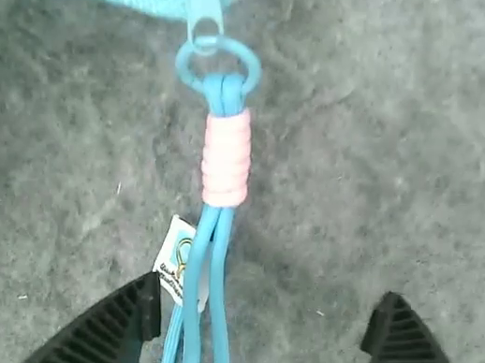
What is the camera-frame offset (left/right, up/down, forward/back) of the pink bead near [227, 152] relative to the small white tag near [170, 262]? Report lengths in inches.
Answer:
0.8 to the right, then 1.5 up, then 1.6 back
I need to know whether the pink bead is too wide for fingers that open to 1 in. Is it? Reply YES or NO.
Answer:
NO
